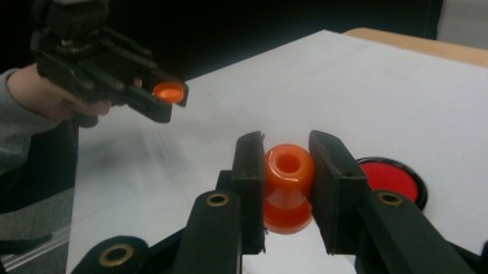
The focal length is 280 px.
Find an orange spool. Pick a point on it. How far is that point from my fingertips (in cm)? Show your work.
Where the fingertips would meet: at (283, 160), depth: about 11.2 cm
Orange spool: at (289, 162), depth: about 9.6 cm
Forward = object depth - fingertip depth = 9.6 - 11.2 = -1.6 cm
Right of the fingertips: about 0.1 cm
Down from the fingertips: about -0.1 cm
Distance = sqrt(forward^2 + right^2 + down^2) = sqrt((-1.6)^2 + 0.1^2 + (-0.1)^2) = 1.6 cm
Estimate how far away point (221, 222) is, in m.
0.06
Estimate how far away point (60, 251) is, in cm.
113.8
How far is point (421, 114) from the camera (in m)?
0.30
